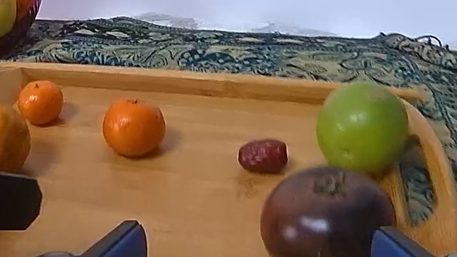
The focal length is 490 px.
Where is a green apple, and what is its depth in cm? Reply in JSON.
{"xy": [362, 122], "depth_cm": 28.3}
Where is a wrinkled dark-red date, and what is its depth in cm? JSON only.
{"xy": [260, 154], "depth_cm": 30.0}
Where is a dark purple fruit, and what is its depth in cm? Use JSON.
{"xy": [322, 216], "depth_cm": 21.2}
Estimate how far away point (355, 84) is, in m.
0.30
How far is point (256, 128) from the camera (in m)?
0.36
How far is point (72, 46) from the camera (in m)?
0.53
